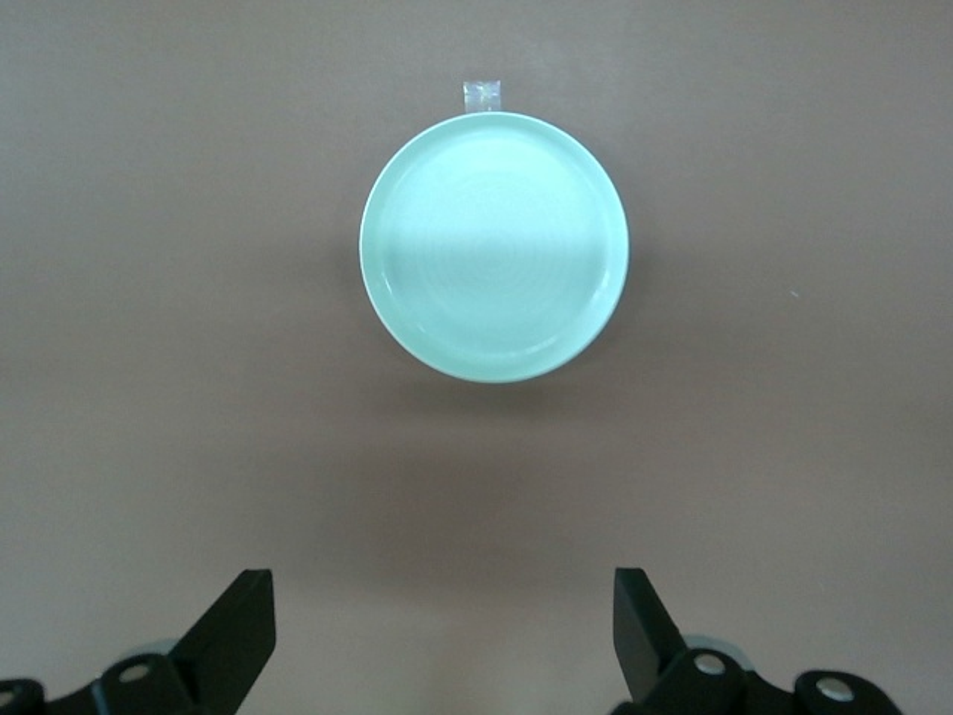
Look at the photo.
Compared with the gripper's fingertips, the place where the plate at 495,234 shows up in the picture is higher.
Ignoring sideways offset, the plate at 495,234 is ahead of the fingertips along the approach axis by 256 mm.
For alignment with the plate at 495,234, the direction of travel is right.
